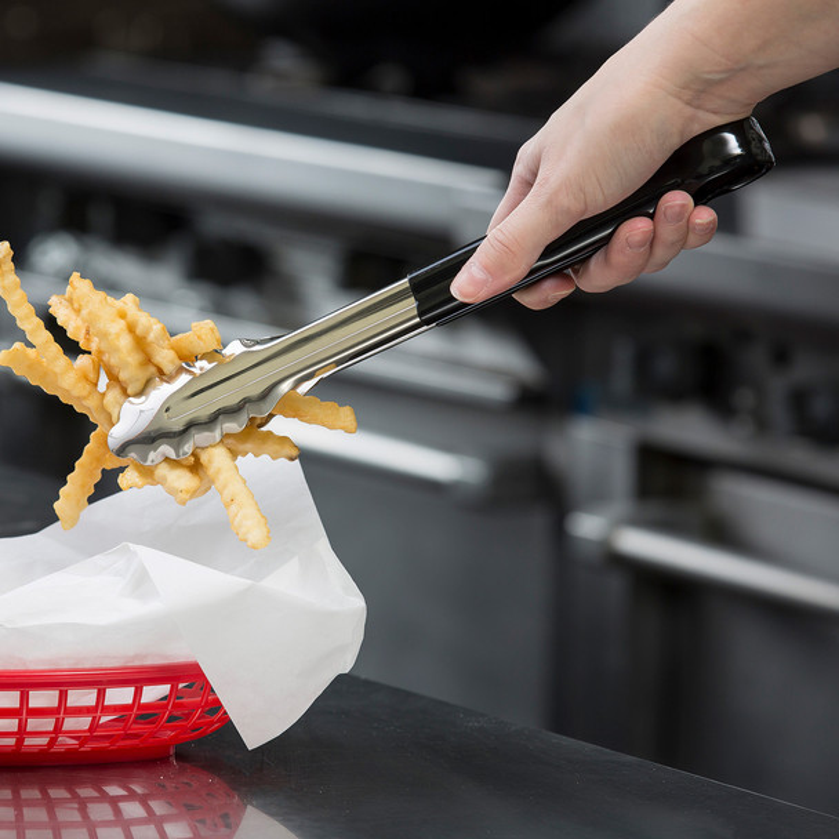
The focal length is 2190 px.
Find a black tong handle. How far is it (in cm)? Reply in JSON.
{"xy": [680, 170], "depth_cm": 96.1}
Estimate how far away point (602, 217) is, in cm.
96.4
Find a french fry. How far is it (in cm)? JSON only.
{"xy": [111, 337], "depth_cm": 86.5}
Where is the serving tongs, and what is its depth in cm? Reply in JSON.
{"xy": [395, 316], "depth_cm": 89.8}
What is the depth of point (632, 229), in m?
0.985
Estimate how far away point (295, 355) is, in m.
0.890
